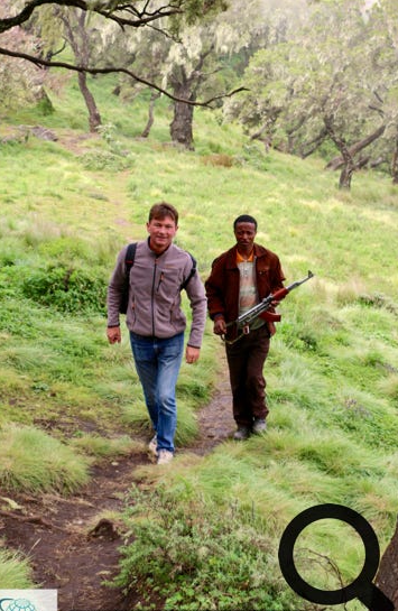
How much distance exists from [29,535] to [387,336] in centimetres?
797

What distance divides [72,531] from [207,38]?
1133 inches

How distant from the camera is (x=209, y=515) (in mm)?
3583

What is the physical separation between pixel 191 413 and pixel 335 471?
62.8 inches

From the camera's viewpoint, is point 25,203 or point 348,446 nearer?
point 348,446

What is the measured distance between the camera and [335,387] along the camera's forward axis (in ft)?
26.1

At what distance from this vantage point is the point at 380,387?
8.27 m

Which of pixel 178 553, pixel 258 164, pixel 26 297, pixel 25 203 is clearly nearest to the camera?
pixel 178 553

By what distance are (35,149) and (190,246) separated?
1068 cm

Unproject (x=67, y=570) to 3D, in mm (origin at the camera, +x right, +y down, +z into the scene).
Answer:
(-729, 1472, 3448)

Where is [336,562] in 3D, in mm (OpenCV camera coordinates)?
(818, 1524, 3663)

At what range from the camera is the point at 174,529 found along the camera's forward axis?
3.25 m

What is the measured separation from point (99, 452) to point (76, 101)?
1211 inches

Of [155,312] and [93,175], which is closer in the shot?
[155,312]

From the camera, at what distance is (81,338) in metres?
7.56

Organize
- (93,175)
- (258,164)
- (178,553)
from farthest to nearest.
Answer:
(258,164) > (93,175) > (178,553)

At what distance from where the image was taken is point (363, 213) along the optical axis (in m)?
21.9

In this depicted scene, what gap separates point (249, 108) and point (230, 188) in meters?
11.4

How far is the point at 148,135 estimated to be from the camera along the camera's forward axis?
30.8 meters

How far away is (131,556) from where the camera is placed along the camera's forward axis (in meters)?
3.19

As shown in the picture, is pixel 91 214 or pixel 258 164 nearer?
pixel 91 214

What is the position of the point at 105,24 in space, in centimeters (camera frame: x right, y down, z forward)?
(-393, -1188, 2612)

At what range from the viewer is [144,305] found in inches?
187
